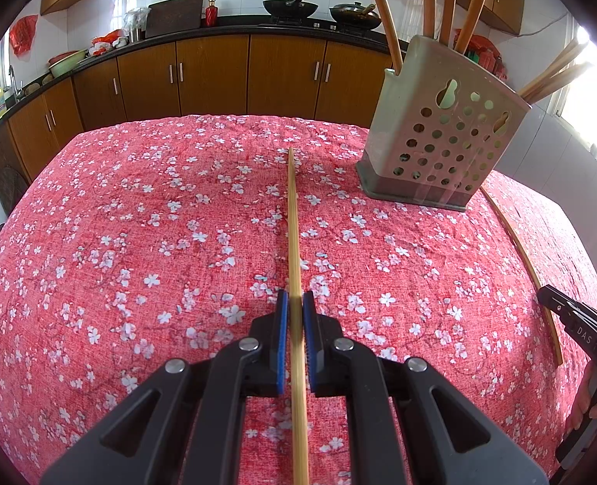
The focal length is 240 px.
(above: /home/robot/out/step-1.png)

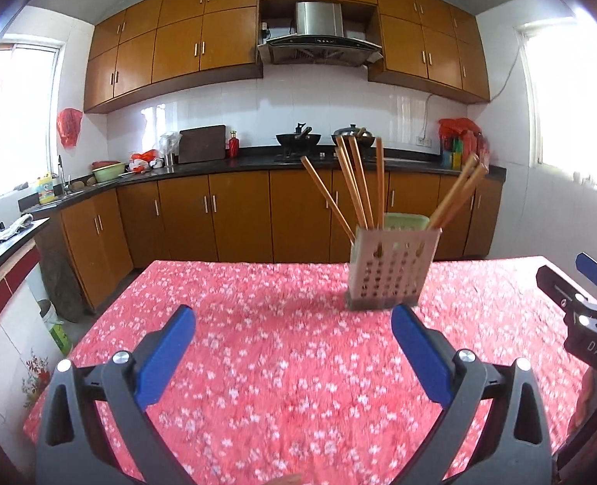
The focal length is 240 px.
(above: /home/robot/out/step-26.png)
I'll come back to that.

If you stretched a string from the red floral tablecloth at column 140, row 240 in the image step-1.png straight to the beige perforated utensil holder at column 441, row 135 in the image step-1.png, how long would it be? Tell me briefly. Just about 240 mm.
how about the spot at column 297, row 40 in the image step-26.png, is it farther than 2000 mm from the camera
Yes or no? No
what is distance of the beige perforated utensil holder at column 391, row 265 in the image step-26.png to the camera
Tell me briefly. I'd estimate 338 mm.
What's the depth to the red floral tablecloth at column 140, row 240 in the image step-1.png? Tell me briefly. Around 143 mm.
